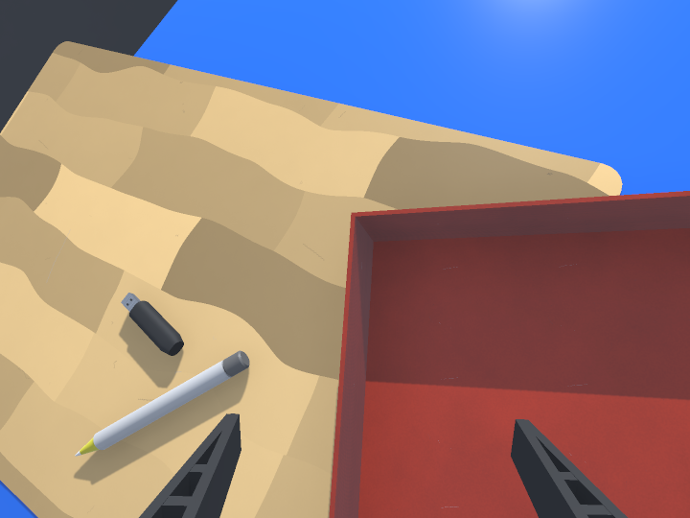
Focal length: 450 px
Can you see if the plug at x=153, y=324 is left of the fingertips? Yes.
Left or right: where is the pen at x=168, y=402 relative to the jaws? Left.
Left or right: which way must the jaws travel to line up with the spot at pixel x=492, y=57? Right.
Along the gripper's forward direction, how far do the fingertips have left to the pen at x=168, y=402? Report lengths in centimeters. Approx. 8.9cm.
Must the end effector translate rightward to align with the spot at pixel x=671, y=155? Yes.
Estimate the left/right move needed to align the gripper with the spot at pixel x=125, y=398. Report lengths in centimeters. 14.4cm left.
